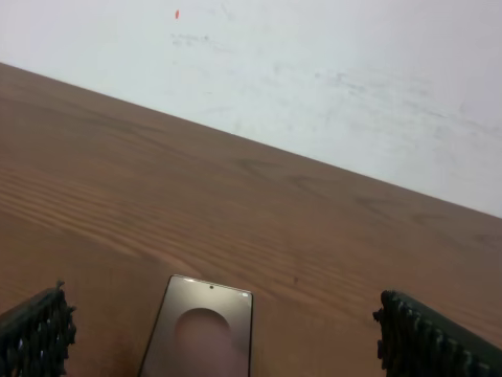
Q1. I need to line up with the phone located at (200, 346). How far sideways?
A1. Seen from the wrist camera, the phone located at (200, 346) is offset from the fingertips by 2.5 cm to the left.

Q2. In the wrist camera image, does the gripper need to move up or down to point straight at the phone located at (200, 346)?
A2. For the fingers to point right at the phone located at (200, 346), the wrist-cam view says move down.

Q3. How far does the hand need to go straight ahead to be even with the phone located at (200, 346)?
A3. The along-axis distance from the fingertips to the phone located at (200, 346) works out to 11.2 cm.

